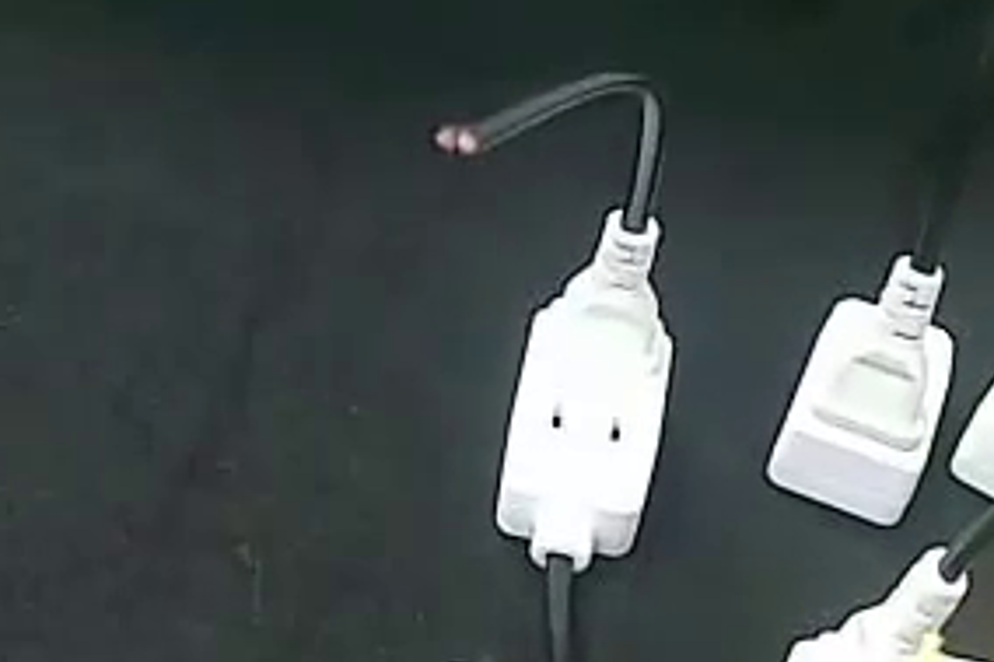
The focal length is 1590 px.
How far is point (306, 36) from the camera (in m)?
0.399
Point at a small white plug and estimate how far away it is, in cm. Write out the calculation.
Location: (862, 425)
Endpoints: (829, 507), (920, 272)
Apparent size = √((920 - 829)² + (507 - 272)²) = 252 px
Physical size ≈ 5.1 cm
Depth = focal length · physical size / apparent size = 1590 · 5.1 / 252 = 32.2 cm
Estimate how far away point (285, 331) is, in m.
0.329
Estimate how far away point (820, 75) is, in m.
0.426
